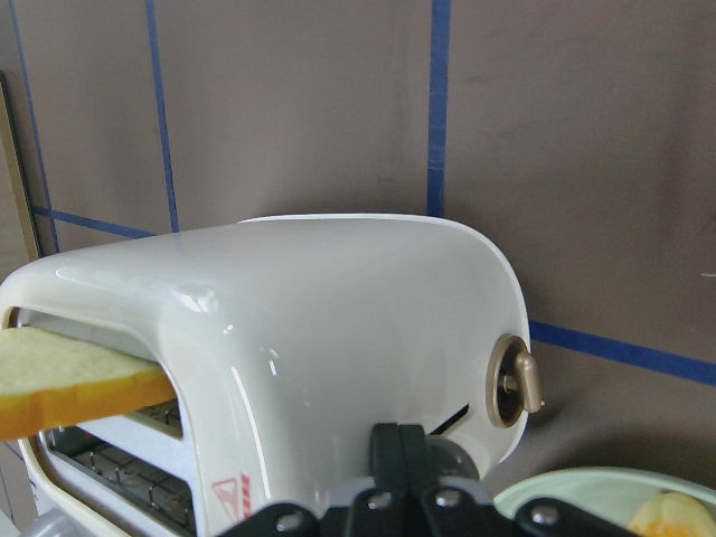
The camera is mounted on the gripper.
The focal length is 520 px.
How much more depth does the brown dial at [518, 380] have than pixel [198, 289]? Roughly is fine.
55 mm
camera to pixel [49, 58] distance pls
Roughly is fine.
491 mm
